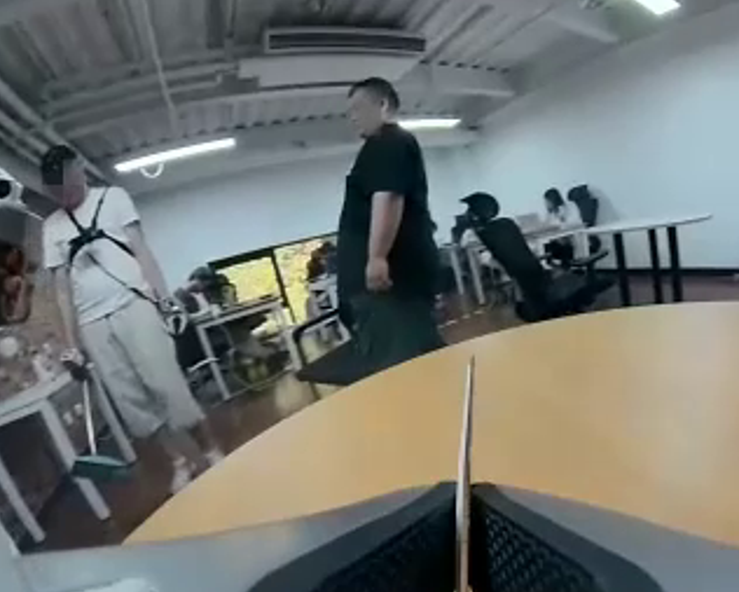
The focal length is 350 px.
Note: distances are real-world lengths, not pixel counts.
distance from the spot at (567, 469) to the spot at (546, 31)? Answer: roughly 4.64 m
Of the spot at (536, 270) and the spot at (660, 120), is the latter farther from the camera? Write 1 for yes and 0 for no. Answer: 1
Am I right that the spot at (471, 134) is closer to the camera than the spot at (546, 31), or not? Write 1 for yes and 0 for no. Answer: 0
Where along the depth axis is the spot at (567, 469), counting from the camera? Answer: The camera is 0.27 m from the spot at (567, 469).
